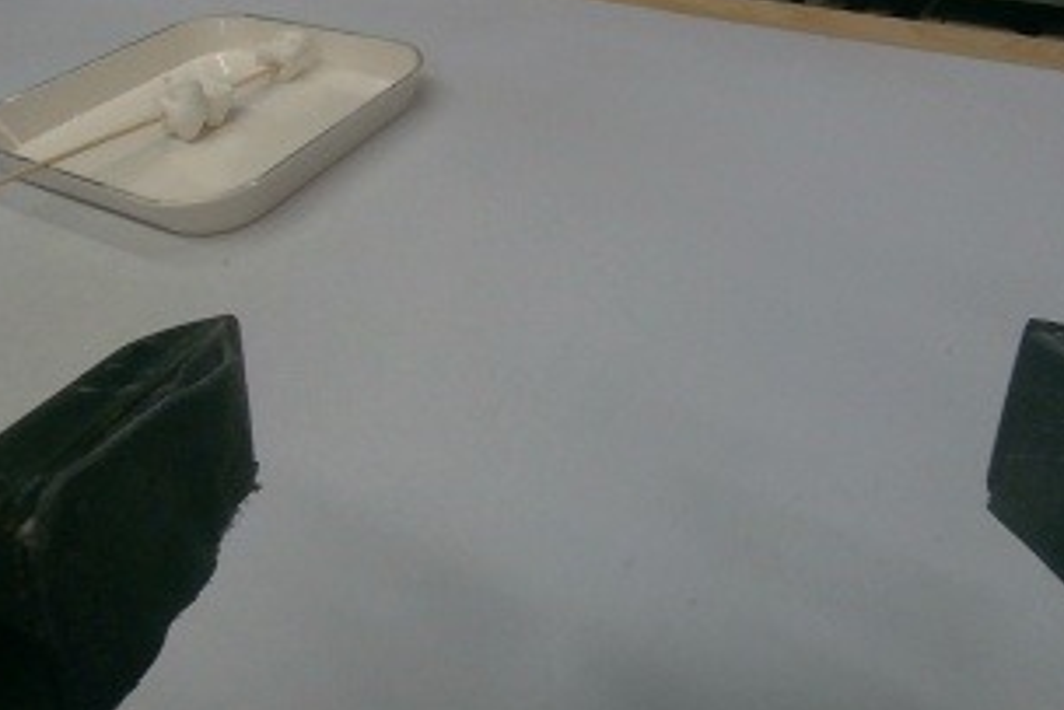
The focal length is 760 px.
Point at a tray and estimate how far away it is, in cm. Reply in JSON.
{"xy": [330, 131], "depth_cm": 29.3}
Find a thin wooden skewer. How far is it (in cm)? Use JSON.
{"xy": [78, 148], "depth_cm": 32.2}
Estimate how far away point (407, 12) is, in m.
0.442
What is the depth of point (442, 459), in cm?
19.7
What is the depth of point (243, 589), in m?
0.171
